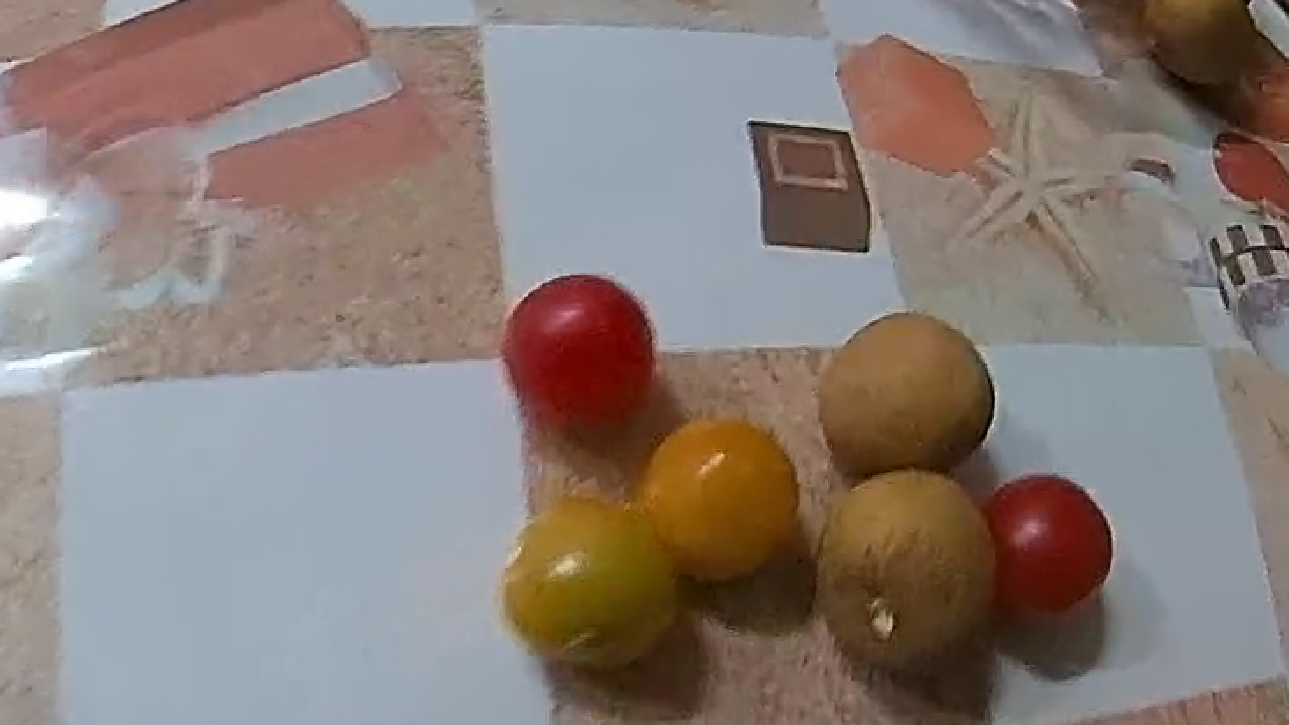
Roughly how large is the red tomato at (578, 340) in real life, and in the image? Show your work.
True span ≈ 2.1 cm
Edges: (578, 275), (578, 428)
Apparent span = 428 - 275 = 153 px
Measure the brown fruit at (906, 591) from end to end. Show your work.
True span ≈ 2.6 cm
Edges: (906, 470), (906, 669)
Apparent span = 669 - 470 = 199 px
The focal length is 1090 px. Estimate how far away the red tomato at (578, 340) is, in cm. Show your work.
Depth = focal length · true span / apparent span = 1090 · 2.1 / 153 = 15.0 cm
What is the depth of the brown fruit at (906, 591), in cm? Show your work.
Depth = focal length · true span / apparent span = 1090 · 2.6 / 199 = 14.2 cm
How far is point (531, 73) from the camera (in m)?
0.174
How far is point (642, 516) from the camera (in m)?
0.138
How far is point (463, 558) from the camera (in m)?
0.148
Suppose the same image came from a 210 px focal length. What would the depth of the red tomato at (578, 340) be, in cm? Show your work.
Depth = focal length · true span / apparent span = 210 · 2.1 / 153 = 2.9 cm
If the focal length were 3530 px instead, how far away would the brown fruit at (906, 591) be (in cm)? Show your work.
Depth = focal length · true span / apparent span = 3530 · 2.6 / 199 = 46.1 cm
